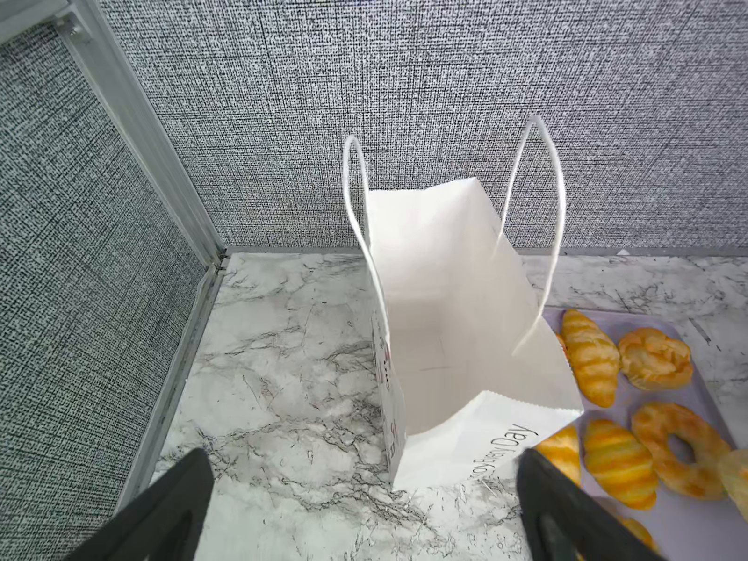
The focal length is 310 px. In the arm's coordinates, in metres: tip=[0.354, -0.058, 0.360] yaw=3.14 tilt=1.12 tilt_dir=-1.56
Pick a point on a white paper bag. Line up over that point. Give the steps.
White paper bag: at (503, 412)
Going straight down, the gripper lands at: (362, 526)
Gap right in the image ~ 0.093 m
Gap up in the image ~ 0.045 m
Image right, in the arm's axes = (cos(yaw), sin(yaw)) = (cos(3.14), sin(3.14)) = (-1.000, 0.002)
Image up, in the arm's axes = (-sin(yaw), cos(yaw)) = (-0.002, -1.000)
Move = gap right * image right + gap up * image up = 0.093 * (-1.000, 0.002) + 0.045 * (-0.002, -1.000) = (-0.093, -0.045) m
Goal = tip + move = (0.354, -0.058) + (-0.093, -0.045) = (0.261, -0.103) m
Length of the move = sqrt((-0.093)**2 + (-0.045)**2) = 0.103 m
Lined up to begin with (within 0.02 m)? 0.103 >= 0.02, so no
